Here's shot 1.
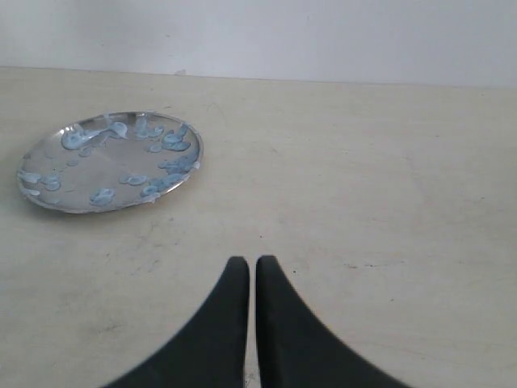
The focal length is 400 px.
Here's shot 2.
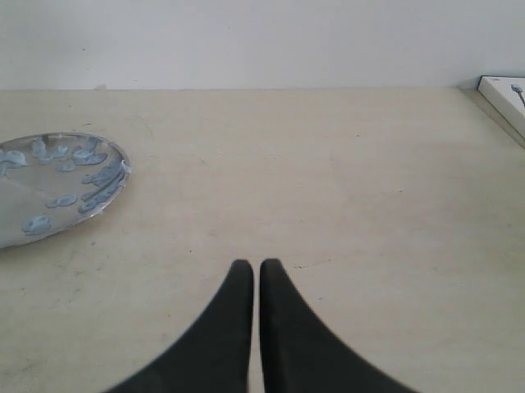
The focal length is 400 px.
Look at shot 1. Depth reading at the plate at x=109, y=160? 47.1 cm
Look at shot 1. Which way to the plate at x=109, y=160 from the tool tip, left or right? left
